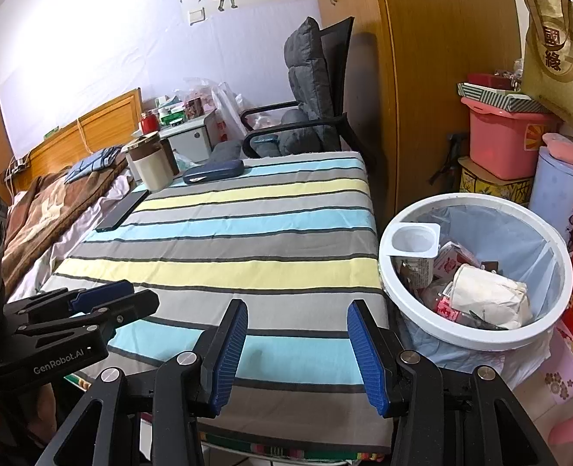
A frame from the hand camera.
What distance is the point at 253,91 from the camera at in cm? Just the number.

129

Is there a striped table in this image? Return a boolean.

True

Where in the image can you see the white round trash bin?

469,337

